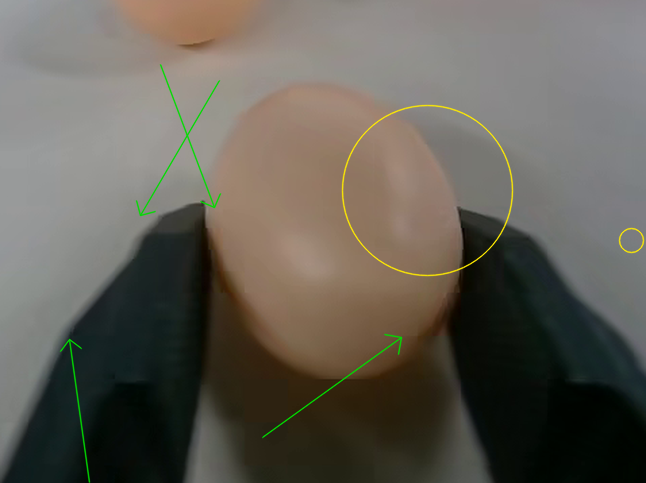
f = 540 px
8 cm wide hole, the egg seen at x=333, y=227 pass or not yes
